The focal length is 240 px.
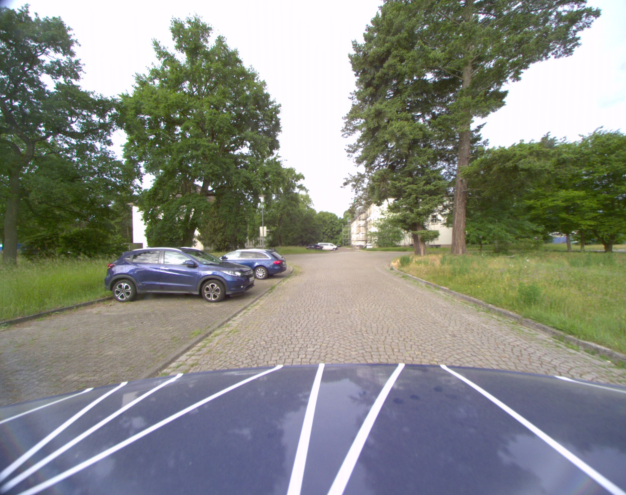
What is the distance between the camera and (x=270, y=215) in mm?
59784

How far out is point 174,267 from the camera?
27.9 feet

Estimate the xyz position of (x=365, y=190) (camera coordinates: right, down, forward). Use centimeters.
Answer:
(500, -533, 2200)

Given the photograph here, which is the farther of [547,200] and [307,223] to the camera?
[307,223]

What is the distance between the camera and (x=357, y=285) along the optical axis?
9.60 metres

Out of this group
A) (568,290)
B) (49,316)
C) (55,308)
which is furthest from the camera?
(55,308)

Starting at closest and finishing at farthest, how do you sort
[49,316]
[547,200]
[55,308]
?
[49,316], [55,308], [547,200]

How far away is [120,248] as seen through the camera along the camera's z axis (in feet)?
90.8

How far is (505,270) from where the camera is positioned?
9.41m

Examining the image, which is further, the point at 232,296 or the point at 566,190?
the point at 566,190

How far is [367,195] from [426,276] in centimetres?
1271

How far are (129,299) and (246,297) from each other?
3202mm

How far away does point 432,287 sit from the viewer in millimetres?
8698

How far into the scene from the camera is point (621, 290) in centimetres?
544

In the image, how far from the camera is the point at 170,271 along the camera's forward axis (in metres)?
6.94

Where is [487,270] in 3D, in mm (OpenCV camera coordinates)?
(7566, 1015, 9911)

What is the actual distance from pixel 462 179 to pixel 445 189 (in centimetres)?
245

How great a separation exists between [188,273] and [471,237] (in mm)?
17692

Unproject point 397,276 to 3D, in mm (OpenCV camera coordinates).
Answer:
(4513, 1535, 12385)

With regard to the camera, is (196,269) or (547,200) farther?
(547,200)

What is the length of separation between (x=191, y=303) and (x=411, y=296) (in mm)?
6851

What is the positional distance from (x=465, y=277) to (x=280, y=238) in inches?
2252

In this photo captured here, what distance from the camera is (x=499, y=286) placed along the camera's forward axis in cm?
709
